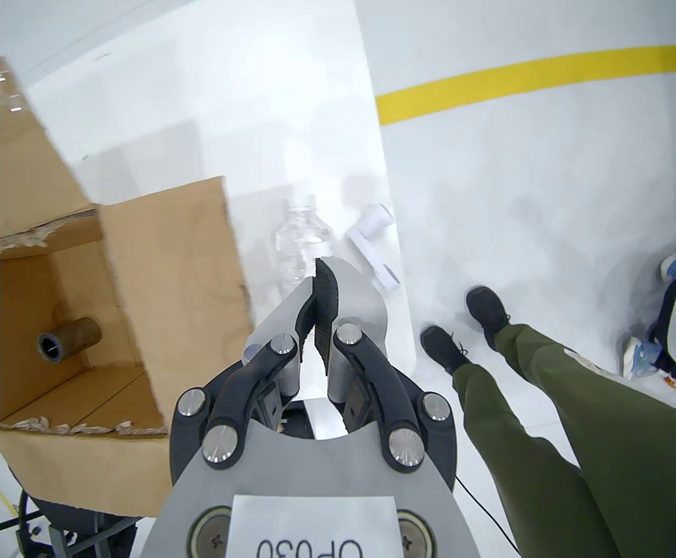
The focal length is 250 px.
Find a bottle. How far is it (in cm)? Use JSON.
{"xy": [302, 241], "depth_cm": 35.9}
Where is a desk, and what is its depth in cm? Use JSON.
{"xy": [237, 121], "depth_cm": 33.5}
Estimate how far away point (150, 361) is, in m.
0.233
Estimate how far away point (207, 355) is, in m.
0.224
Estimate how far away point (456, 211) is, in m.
0.905
